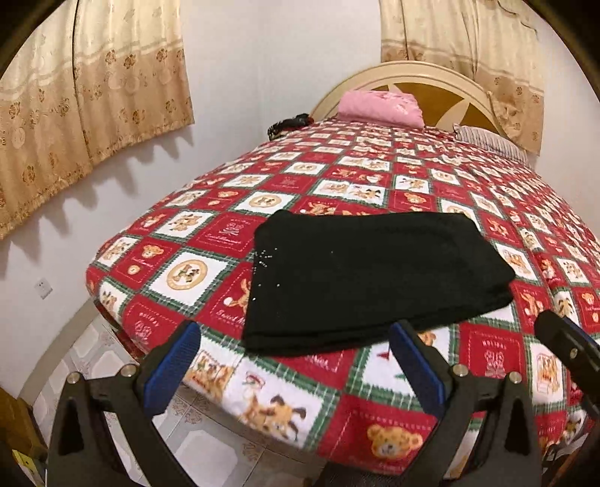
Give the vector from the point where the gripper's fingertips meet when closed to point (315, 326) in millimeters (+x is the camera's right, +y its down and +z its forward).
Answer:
(17, 19, 37)

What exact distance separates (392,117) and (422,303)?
1382 mm

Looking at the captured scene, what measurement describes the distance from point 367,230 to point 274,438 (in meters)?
0.221

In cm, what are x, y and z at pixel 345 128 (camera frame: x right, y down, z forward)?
(26.5, -64.5, 101.3)

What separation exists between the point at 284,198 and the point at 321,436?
0.353 meters

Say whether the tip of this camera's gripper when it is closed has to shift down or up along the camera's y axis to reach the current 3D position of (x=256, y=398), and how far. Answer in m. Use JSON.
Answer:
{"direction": "down", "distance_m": 0.074}

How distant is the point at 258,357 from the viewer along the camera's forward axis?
0.176m

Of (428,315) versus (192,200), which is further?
(192,200)

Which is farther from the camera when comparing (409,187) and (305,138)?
(305,138)

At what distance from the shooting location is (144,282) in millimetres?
249

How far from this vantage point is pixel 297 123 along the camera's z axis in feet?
4.925

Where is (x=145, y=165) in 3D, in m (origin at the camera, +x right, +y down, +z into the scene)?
(-0.824, -0.503, 1.012)

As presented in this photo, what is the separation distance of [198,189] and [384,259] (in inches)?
17.04

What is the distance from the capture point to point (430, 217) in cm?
24.4

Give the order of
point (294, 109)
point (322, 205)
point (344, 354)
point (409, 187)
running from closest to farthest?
1. point (344, 354)
2. point (322, 205)
3. point (409, 187)
4. point (294, 109)

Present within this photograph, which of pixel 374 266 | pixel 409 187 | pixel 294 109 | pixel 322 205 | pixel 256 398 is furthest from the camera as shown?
pixel 294 109

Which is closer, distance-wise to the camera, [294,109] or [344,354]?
[344,354]

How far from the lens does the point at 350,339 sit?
169mm

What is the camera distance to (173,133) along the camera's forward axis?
1.111 meters

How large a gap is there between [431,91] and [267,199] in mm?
1706

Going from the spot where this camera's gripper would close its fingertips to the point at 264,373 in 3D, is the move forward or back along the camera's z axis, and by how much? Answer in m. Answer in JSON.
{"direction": "forward", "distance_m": 0.035}

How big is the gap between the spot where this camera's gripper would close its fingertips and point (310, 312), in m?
0.050

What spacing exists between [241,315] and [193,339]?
0.111 metres

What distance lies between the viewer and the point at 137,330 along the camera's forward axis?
0.201 meters

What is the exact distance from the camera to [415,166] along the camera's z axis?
507 mm

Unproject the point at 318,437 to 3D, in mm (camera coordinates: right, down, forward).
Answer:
(18, 130, 125)

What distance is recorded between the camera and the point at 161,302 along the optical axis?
0.739ft
